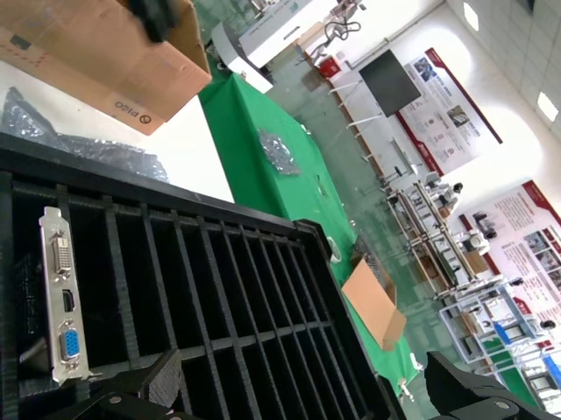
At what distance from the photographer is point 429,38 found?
20.584 ft

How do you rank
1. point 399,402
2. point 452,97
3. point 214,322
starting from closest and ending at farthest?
point 214,322 → point 399,402 → point 452,97

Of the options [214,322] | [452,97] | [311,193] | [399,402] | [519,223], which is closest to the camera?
[214,322]

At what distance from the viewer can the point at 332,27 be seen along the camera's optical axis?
3.218 m

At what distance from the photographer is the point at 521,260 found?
17.393 feet

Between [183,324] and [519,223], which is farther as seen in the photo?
[519,223]

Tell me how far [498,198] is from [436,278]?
5.460 ft

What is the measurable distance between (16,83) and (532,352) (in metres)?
6.330

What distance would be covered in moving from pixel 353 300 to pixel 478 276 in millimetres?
5104

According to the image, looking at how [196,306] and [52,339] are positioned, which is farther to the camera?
[196,306]

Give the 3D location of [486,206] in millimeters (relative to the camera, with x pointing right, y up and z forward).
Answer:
(3358, 88, 5594)

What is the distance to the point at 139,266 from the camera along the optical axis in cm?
32.1

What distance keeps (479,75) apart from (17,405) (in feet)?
23.329

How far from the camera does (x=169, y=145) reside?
0.665 metres

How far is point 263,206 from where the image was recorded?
41.60 inches

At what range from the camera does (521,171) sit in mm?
5466

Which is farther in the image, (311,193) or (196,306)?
(311,193)

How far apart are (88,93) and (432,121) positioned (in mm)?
6368

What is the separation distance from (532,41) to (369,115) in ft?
8.458

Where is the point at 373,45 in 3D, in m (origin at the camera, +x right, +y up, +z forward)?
(1.713, 3.121, 6.387)

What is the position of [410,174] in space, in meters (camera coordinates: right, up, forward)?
(2.224, 0.655, 5.942)

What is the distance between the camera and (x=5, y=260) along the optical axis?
0.217 meters

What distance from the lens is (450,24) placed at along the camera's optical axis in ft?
20.034
